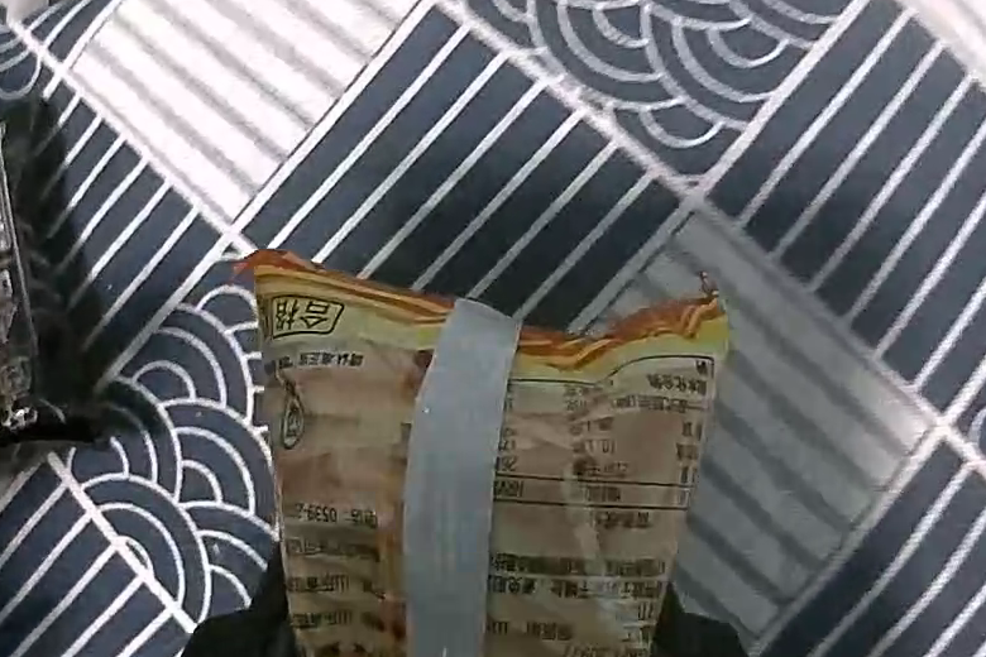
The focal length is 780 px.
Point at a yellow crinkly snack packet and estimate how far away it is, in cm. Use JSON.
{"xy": [486, 528], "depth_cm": 8.6}
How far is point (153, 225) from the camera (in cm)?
17.7
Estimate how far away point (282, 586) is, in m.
0.097
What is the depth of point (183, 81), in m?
0.176
